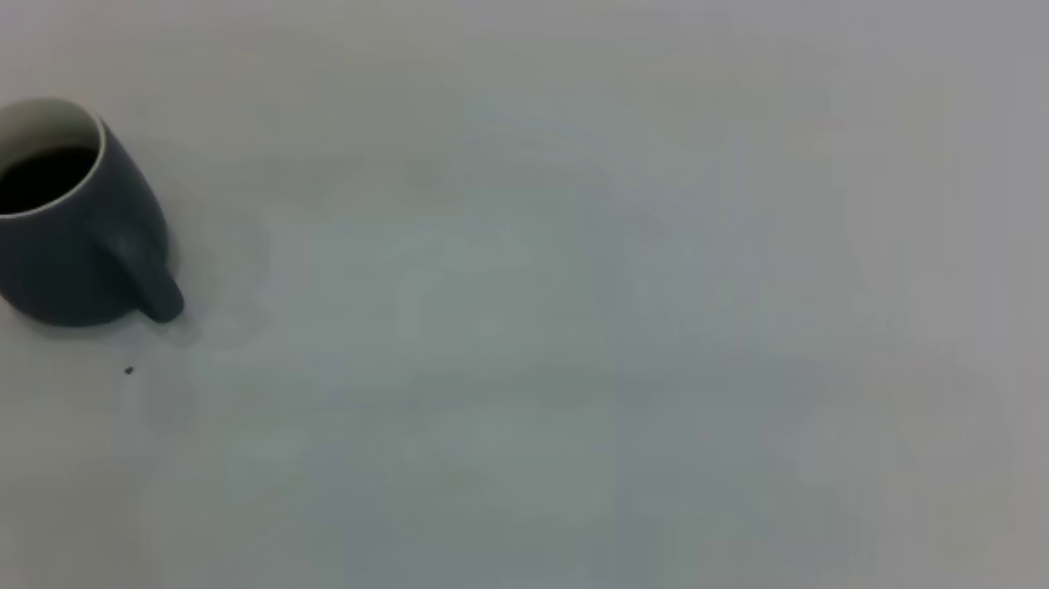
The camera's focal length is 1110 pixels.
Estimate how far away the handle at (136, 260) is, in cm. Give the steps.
Real size: about 5.6 cm
Opposite edges: (115, 226), (172, 318)
Apparent size = sqrt((172 - 115)^2 + (318 - 226)^2) = 108 px
Distance = focal length * real size / apparent size = 1110 * 5.6 / 108 = 57.6 cm
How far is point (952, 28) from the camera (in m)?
0.670
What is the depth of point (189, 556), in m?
0.531
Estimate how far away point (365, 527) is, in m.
0.532
